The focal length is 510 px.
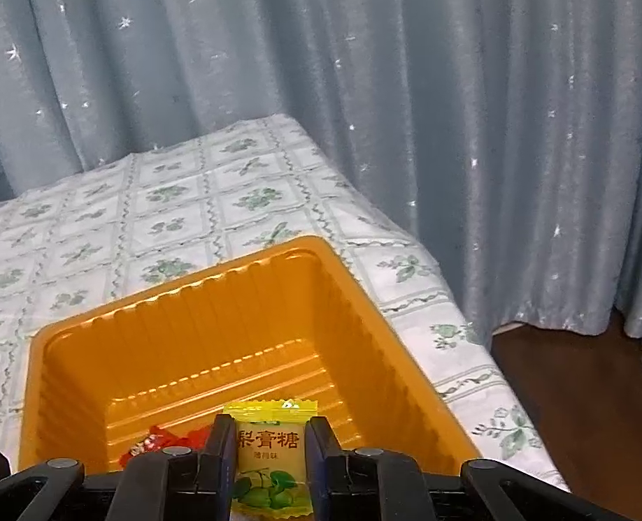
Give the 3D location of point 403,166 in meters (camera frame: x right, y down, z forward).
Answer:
(0.159, -0.182, 0.995)

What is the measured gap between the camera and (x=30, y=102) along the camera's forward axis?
690 millimetres

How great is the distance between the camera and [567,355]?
51.21 inches

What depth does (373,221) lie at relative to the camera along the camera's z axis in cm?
50.0

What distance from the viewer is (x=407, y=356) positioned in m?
0.259

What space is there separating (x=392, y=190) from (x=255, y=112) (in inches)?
13.14

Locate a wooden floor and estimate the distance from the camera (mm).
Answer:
(586, 378), 1227 mm

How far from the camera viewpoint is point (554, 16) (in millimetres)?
912

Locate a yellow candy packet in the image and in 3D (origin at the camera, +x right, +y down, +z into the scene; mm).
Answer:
(271, 464), at (-12, 53, 128)

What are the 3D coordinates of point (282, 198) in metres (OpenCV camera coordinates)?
(-0.040, -0.065, 0.552)

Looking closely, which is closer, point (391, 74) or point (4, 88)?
point (4, 88)

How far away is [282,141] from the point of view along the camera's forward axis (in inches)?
27.36

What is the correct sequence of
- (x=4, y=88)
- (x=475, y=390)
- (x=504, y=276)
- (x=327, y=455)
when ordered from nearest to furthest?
(x=327, y=455), (x=475, y=390), (x=4, y=88), (x=504, y=276)

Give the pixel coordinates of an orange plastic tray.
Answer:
(159, 309)

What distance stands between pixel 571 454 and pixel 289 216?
96.3 cm

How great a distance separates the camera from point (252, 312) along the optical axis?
36.4 centimetres

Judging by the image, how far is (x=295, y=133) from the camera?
28.17 inches

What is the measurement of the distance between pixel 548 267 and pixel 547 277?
30 millimetres

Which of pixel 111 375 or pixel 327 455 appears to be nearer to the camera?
pixel 327 455

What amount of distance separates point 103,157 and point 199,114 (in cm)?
17.1
